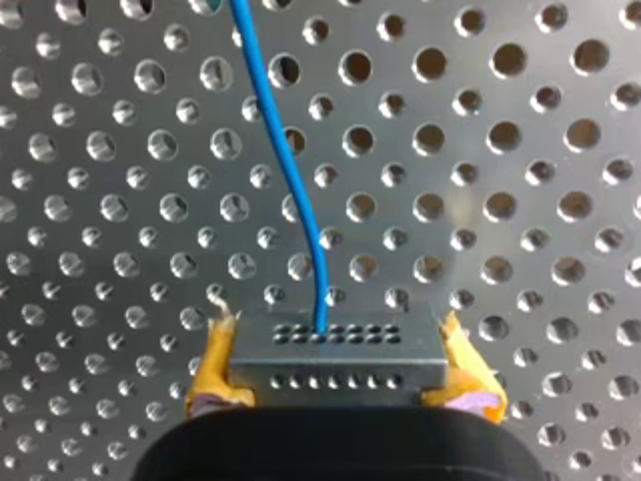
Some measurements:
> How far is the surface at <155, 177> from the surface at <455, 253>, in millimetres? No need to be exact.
96 mm
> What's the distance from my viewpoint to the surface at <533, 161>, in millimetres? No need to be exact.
168 mm
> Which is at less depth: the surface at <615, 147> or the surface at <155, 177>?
The surface at <615, 147>
